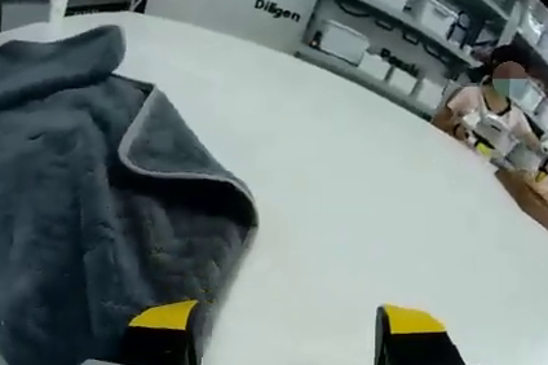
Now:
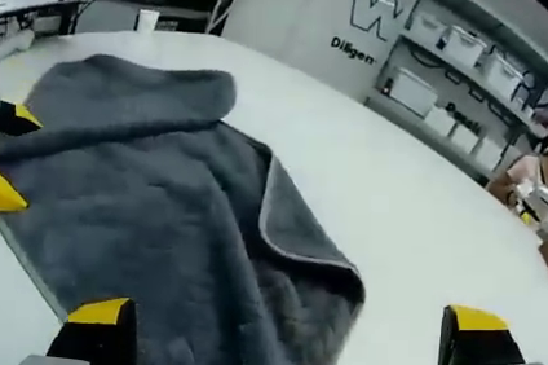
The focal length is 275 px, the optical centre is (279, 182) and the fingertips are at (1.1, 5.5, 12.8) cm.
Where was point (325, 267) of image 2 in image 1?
[197, 182]
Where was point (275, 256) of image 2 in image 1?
[138, 179]
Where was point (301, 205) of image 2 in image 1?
[184, 131]
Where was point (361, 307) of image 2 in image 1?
[254, 233]
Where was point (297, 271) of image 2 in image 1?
[170, 197]
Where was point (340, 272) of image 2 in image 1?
[218, 188]
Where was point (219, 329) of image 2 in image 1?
[70, 265]
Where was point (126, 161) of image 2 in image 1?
[12, 124]
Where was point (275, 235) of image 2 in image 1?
[141, 159]
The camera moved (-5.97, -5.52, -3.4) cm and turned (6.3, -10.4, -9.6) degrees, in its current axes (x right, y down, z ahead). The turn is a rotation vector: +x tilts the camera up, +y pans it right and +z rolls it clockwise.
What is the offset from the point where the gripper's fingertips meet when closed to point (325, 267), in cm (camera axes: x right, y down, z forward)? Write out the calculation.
In image 1: (197, 182)
Lens distortion: small
Without the rotation = (197, 182) rotated by (-6.3, 10.4, 9.6) degrees = (247, 203)
Shift in x = 247 − 325 = -78 px
Pixels from centre = 247 − 279 = -32 px
Depth = (focal length × move right − pixels from centre × move ahead) ÷ shift = (275 × (-5.97) − (-32) × (-3.4)) ÷ (-78) = (-1641.75 − 108.8) ÷ (-78) = -1750.55 ÷ (-78) = 22.4 cm
Right of the camera ≈ 3.8 cm
Down from the camera ≈ 7.2 cm
Offset = (right, down, depth) − fingertips = (3.8, 7.2, 22.4) − (1.1, 5.5, 12.8) = (2.7, 1.7, 9.6) cm
Between the fingers? no
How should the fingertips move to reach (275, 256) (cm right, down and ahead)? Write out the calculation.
In image 1: (138, 179)
Lens distortion: too large to triangulate
Estimated depth ≈ 22.2 cm
Right of the camera ≈ -0.3 cm
Down from the camera ≈ 6.2 cm
Offset = (right, down, depth) − fingertips = (-0.3, 6.2, 22.2) − (1.1, 5.5, 12.8) = (-1.4, 0.7, 9.4) cm
Between the fingers? no
